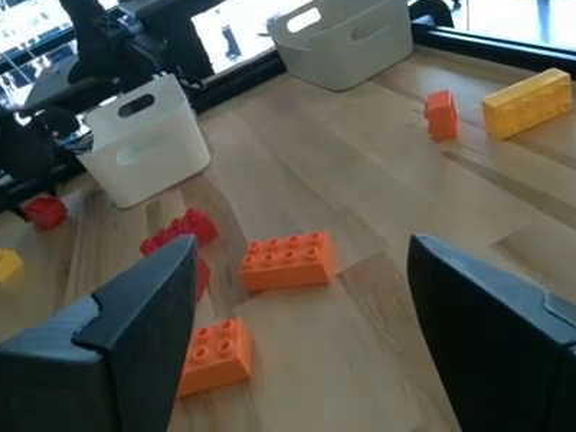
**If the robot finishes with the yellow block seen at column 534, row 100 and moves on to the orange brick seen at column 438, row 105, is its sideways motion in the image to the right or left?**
Left.

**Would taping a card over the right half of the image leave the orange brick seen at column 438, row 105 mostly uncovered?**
No.

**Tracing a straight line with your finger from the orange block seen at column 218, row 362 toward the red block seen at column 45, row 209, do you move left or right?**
Left.

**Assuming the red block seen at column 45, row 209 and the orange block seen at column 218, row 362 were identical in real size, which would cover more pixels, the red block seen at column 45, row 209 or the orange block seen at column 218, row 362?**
The orange block.

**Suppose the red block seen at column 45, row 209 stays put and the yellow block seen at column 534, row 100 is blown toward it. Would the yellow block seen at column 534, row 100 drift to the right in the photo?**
No.

